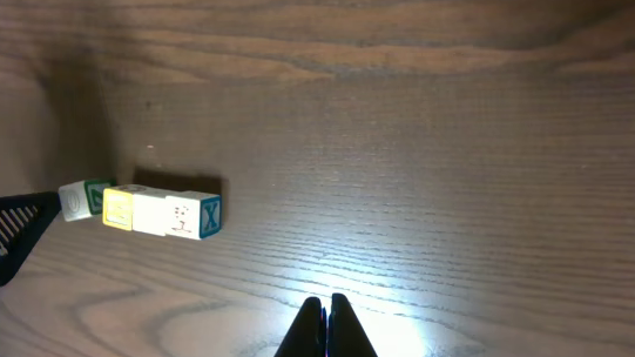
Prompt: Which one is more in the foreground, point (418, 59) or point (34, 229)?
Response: point (418, 59)

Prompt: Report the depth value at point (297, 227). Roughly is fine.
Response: roughly 29 centimetres

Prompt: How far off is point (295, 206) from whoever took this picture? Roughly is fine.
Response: roughly 29 centimetres

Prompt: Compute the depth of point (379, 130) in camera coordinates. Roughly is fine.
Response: roughly 26 centimetres

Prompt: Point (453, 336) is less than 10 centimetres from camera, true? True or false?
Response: false

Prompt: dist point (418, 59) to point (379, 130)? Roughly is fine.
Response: roughly 5 centimetres

